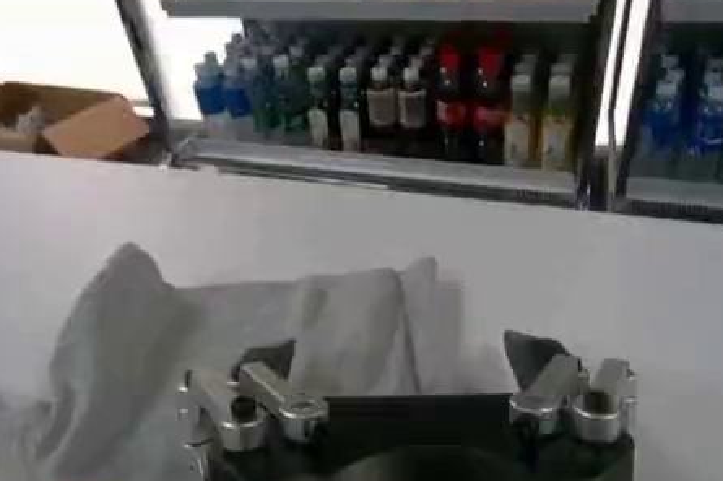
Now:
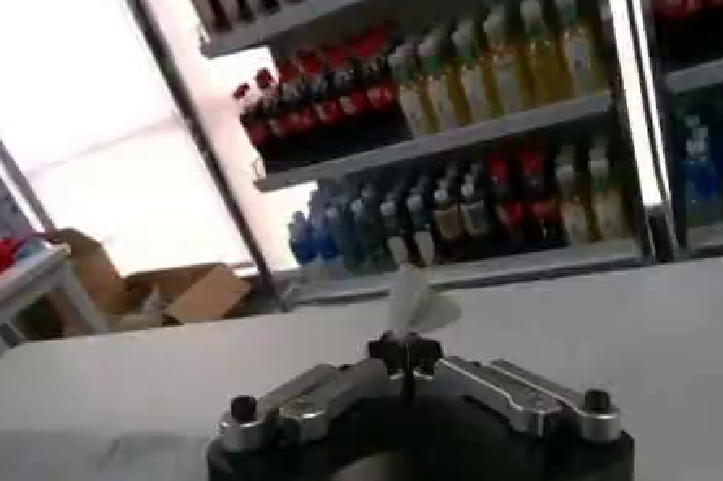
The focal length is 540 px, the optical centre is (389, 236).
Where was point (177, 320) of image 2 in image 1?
[55, 149]
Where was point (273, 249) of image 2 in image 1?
[174, 89]
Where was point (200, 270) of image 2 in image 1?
[93, 97]
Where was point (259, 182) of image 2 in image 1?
[167, 2]
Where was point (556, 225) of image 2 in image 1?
[496, 139]
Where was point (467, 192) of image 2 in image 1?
[409, 77]
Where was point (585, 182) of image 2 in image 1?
[540, 100]
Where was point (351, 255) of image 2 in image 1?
[264, 119]
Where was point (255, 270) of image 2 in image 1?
[152, 111]
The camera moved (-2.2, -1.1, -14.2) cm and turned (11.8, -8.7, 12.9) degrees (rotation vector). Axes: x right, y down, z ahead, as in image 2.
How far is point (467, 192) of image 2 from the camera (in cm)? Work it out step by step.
In image 1: (409, 77)
Lens distortion: small
Without the rotation = (409, 77) rotated by (-11.8, 8.7, -12.9) degrees = (466, 181)
Shift in y = 181 - 192 = -11 px
Pixels from centre = 181 - 236 = -55 px
Depth = (focal length * move down - pixels from centre * move ahead) / shift = (540 * (-1.1) - (-55) * (-14.2)) / (-11) = (-594 - 781) / (-11) = -1375 / (-11) = 125.0 cm
